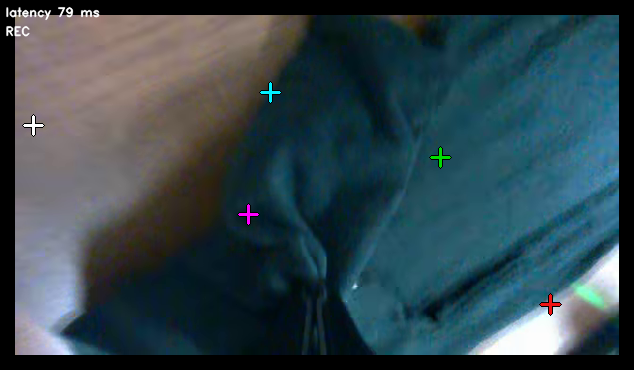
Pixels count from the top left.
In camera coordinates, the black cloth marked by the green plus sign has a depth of 17.9 centimeters.
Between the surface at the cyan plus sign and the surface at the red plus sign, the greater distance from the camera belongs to the surface at the red plus sign.
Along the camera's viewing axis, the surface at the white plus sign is 10.2 centimeters out.
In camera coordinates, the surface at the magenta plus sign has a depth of 13.2 centimeters.
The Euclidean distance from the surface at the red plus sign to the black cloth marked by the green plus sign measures 27.2 centimeters.
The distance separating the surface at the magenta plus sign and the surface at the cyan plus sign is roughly 5.2 centimeters.
